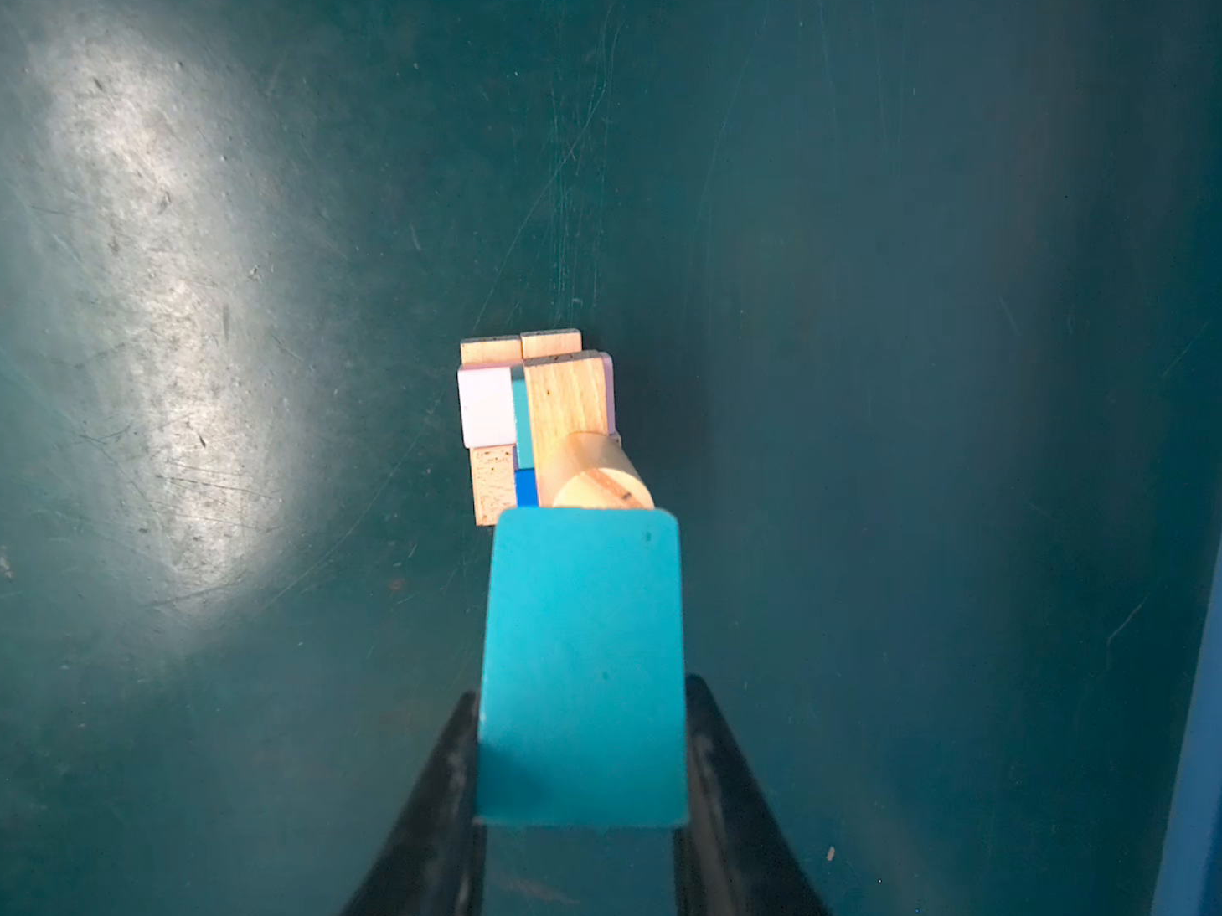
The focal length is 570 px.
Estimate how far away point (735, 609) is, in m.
0.28
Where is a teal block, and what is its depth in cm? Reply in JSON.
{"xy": [584, 710], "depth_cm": 8.1}
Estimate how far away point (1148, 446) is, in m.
0.29
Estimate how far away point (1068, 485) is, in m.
0.29
